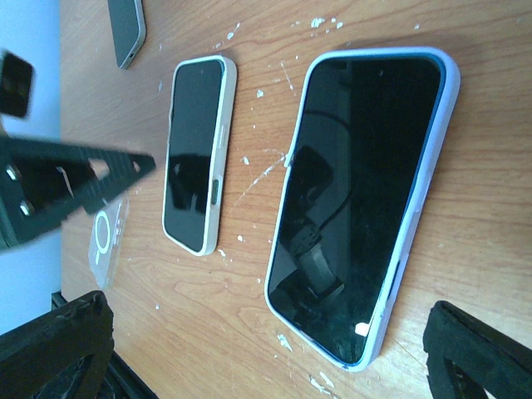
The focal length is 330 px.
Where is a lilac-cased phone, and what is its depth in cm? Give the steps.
Pixel: (357, 199)
Edge pixels: (304, 339), (393, 47)
Size in pixels = sqrt((393 - 304)^2 + (339 - 47)^2) = 305 px
Physical size ≈ 15.1 cm
Depth = focal length * physical size / size in pixels = 330 * 15.1 / 305 = 16.3 cm
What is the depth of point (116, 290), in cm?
41.7
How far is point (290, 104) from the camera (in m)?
0.199
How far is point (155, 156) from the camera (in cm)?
33.1
